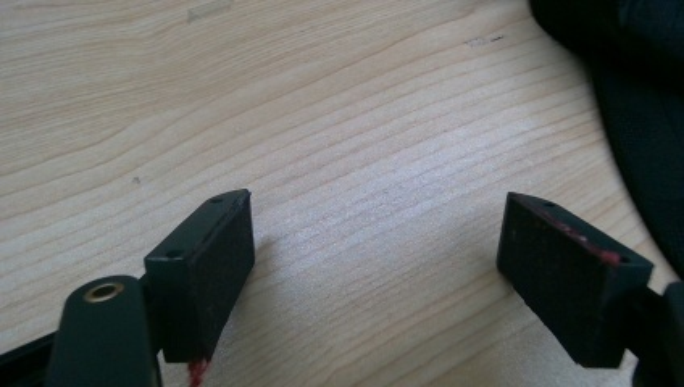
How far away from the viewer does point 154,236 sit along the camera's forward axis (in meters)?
0.15
